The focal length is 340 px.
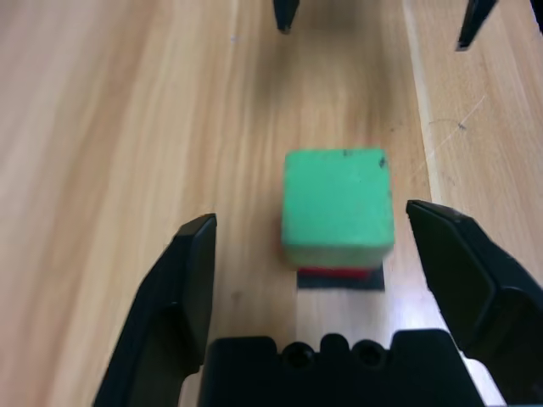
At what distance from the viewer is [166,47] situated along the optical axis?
0.893 ft

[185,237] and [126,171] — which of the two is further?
[126,171]

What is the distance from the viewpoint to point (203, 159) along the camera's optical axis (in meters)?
0.23

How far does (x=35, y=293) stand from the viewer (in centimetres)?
20.7

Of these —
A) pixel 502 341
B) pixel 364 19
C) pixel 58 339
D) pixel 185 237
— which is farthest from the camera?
pixel 364 19

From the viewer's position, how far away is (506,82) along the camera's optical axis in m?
0.23

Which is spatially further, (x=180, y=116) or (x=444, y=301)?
(x=180, y=116)

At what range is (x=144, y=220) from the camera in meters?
0.22

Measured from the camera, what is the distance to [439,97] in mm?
227

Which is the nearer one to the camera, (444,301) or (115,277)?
(444,301)

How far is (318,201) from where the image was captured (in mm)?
141

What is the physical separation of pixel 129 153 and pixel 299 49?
14.9 cm

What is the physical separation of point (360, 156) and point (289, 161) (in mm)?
31

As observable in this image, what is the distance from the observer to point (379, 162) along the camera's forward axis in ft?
0.47

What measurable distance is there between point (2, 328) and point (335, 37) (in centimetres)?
30.0

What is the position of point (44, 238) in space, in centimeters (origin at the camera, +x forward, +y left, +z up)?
(22.0, 15.1, -2.2)

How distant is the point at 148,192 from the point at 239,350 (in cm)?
18.3

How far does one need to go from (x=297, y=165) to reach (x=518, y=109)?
171 millimetres

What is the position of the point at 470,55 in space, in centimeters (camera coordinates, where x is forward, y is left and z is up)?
(23.6, -14.2, 10.7)

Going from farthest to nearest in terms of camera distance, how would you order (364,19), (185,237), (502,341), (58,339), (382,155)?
(364,19) → (58,339) → (382,155) → (185,237) → (502,341)

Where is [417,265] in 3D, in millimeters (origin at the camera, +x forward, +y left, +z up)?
(192, -84, -35)

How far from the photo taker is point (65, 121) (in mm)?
253

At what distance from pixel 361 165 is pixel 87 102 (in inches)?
8.79
